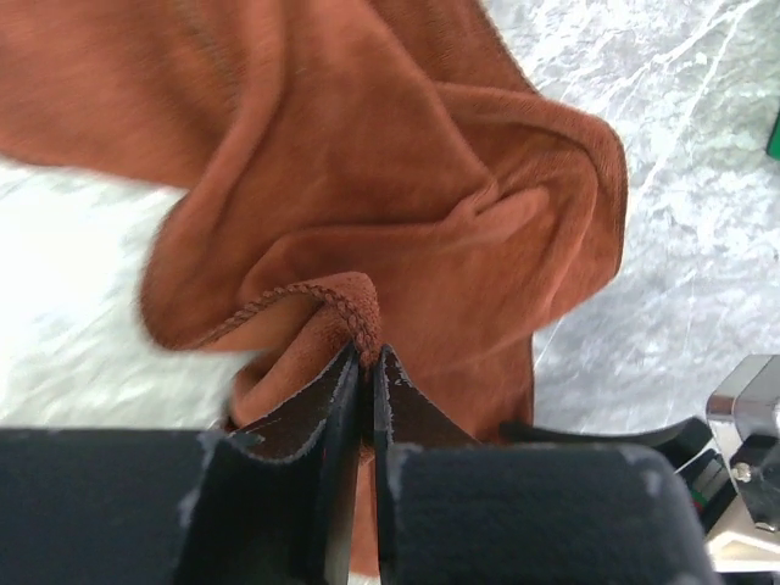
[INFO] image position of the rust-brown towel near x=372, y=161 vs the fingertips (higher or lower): higher
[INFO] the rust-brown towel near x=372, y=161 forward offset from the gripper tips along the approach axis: 9.3 centimeters
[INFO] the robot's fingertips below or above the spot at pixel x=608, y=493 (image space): above
